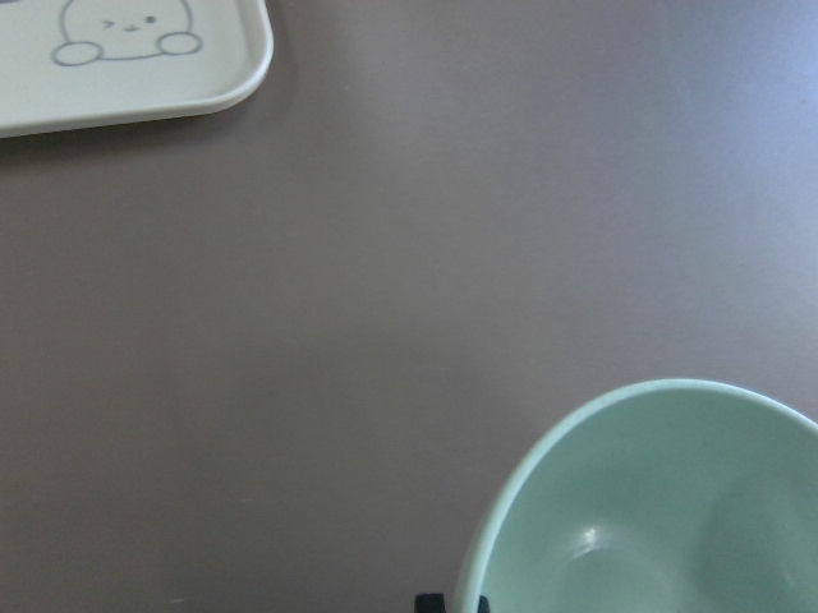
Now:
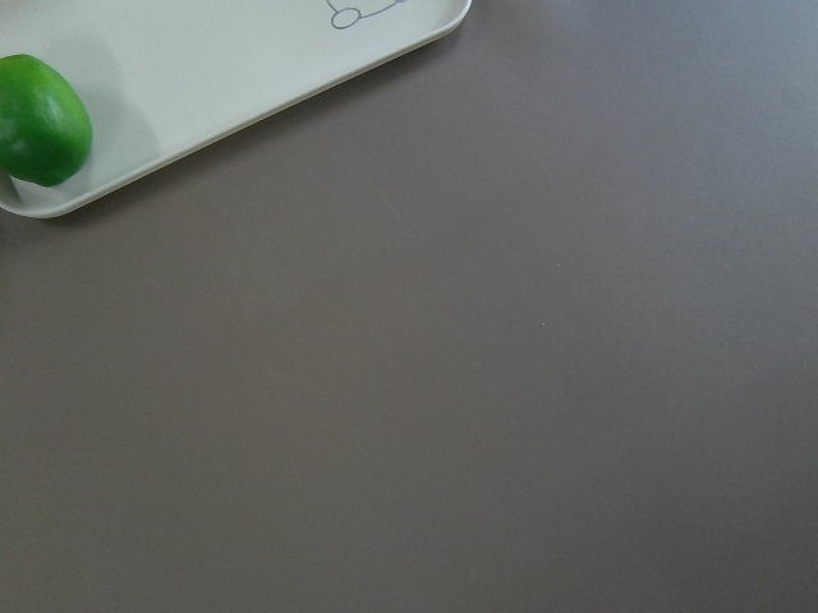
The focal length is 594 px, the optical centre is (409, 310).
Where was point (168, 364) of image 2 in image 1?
out of view
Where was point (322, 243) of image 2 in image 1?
out of view
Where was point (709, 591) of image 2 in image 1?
out of view
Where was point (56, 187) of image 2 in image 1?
out of view
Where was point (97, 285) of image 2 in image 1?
out of view
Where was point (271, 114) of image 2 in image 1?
out of view
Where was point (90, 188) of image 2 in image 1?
out of view
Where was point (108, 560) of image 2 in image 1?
out of view
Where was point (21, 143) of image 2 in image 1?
out of view
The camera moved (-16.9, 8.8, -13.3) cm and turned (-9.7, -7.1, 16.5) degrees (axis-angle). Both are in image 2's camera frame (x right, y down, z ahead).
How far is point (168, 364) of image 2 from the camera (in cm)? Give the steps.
In image 1: out of view, so can't triangulate
Estimated depth ≈ 32.2 cm
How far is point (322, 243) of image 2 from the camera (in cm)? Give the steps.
In image 1: out of view, so can't triangulate
Estimated depth ≈ 34.0 cm
